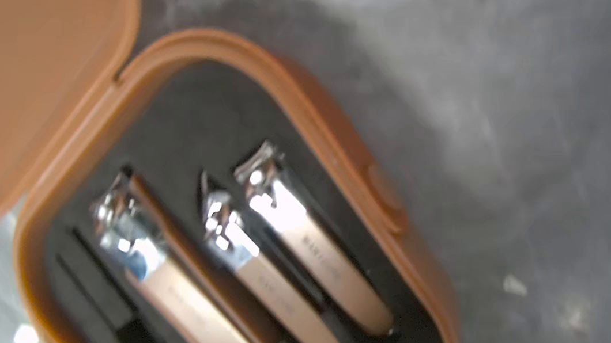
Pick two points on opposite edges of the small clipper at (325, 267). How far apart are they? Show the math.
True span ≈ 5.1 cm
Edge pixels: (249, 157), (372, 335)
Span in pixels = √((372 − 249)² + (335 − 157)²) = 216 px
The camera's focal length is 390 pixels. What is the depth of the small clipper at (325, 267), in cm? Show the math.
Distance = focal length × true span ÷ span in pixels = 390 × 5.1 ÷ 216 = 9.2 cm
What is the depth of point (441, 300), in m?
0.09
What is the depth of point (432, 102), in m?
0.09
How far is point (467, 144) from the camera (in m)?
0.09
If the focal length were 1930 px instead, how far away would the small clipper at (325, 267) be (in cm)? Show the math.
Distance = focal length × true span ÷ span in pixels = 1930 × 5.1 ÷ 216 = 45.6 cm
